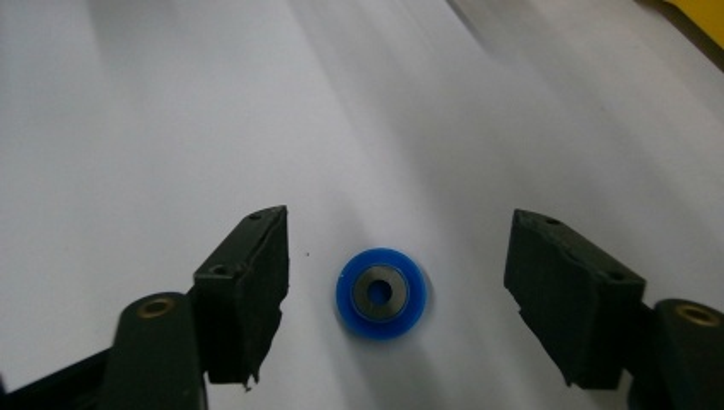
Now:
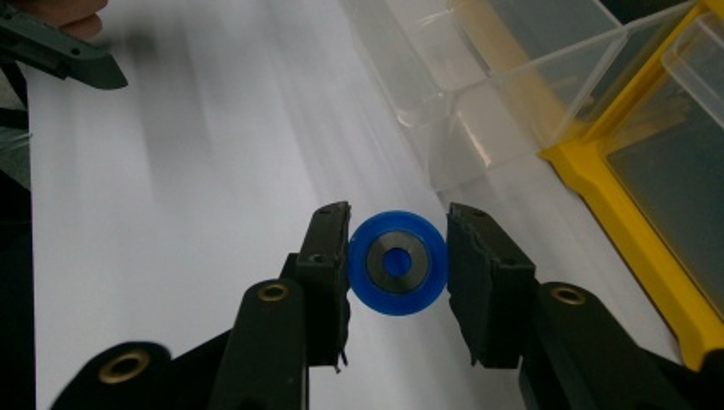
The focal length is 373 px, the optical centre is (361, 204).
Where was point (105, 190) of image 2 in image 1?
[42, 76]
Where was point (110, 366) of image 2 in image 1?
on the gripper
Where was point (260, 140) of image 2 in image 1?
[236, 0]
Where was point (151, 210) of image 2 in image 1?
[102, 93]
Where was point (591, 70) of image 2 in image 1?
out of view
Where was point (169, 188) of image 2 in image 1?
[125, 66]
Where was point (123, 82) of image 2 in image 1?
moved
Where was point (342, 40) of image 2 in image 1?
out of view
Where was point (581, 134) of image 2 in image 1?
out of view
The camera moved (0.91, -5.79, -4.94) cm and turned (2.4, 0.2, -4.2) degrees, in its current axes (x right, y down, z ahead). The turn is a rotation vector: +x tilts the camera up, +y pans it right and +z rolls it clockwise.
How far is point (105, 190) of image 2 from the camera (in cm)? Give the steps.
Match in image 1: (42, 76)
Lens distortion: small
With the camera's turn undone = (42, 76) rotated by (-2.4, -0.2, 4.2) degrees = (54, 70)
Parallax in y = 70 - 190 = -120 px
Pixels from centre = 70 - 204 = -134 px
Depth = (focal length × move down - pixels from centre × move ahead) / parallax = (373 × (-5.79) - (-134) × (-4.94)) / (-120) = (-2159.67 - 661.96) / (-120) = -2821.63 / (-120) = 23.5 cm
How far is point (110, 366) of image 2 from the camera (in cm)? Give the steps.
Match in image 1: it moves with the camera, so can't triangulate
Depth by eye ≈ 5.2 cm
